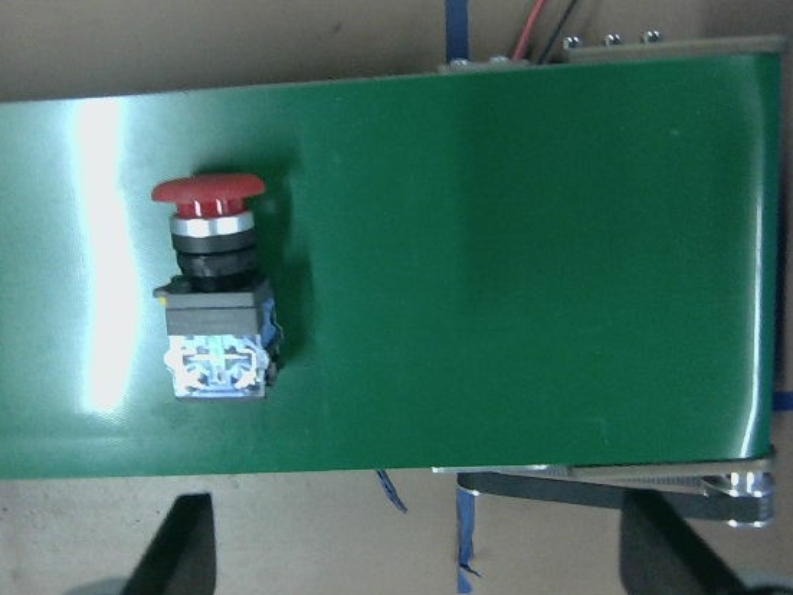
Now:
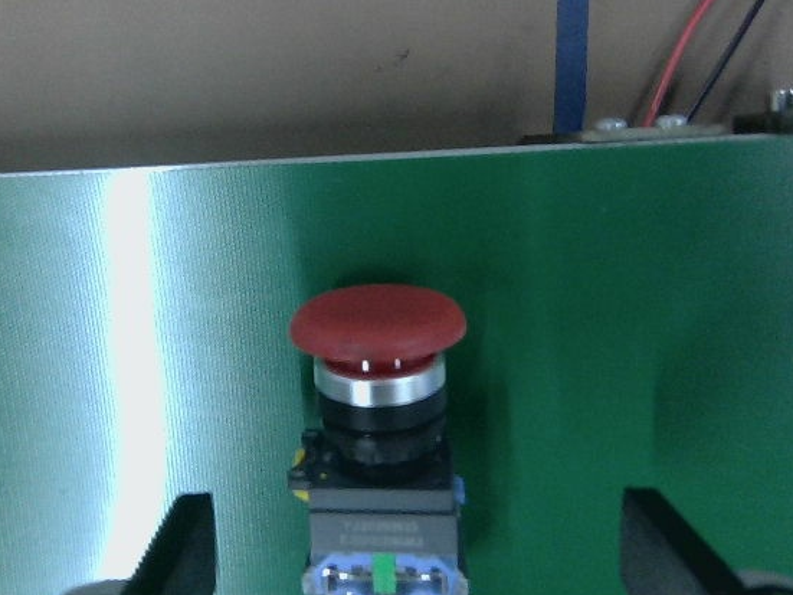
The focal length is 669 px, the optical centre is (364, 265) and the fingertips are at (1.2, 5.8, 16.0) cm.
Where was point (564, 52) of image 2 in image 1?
[452, 23]
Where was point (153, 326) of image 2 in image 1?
[108, 201]
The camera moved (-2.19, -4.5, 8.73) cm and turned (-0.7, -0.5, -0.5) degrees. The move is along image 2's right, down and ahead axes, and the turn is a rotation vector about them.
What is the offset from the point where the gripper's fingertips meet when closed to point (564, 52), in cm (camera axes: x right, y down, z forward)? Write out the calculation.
In image 1: (452, 23)
Lens distortion: small
Without the rotation = (452, 23) rotated by (0.7, 0.5, 0.5) degrees = (461, 14)
Shift in x = 461 − 564 = -103 px
Pixels from centre = 461 − 364 = 97 px
Depth = (focal length × move right − pixels from centre × move ahead) / shift = (669 × (-2.19) − 97 × 8.73) / (-103) = (-1465.11 − 846.81) / (-103) = -2311.92 / (-103) = 22.4 cm
Right of the camera = (x − centre x) × depth / focal length = (564 − 364) × 22.4 / 669 = 6.7 cm
Down from the camera = (y − centre y) × depth / focal length = (52 − 265) × 22.4 / 669 = -7.1 cm
Offset = (right, down, depth) − fingertips = (6.7, -7.1, 22.4) − (1.2, 5.8, 16.0) = (5.5, -12.9, 6.4) cm
Is that point where the fingertips would close? no
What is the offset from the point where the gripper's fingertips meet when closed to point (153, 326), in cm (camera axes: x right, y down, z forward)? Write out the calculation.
In image 1: (108, 201)
Lens distortion: small
Without the rotation = (108, 201) rotated by (0.7, 0.5, 0.5) degrees = (115, 191)
Shift in y = 191 − 326 = -135 px
Pixels from centre = 191 − 265 = -74 px
Depth = (focal length × move down − pixels from centre × move ahead) / shift = (669 × (-4.5) − (-74) × 8.73) / (-135) = (-3010.5 − (-646.02)) / (-135) = -2364.48 / (-135) = 17.5 cm
Right of the camera = (x − centre x) × depth / focal length = (153 − 364) × 17.5 / 669 = -5.5 cm
Down from the camera = (y − centre y) × depth / focal length = (326 − 265) × 17.5 / 669 = 1.6 cm
Offset = (right, down, depth) − fingertips = (-5.5, 1.6, 17.5) − (1.2, 5.8, 16.0) = (-6.7, -4.2, 1.5) cm
Is that point where the fingertips would close? no
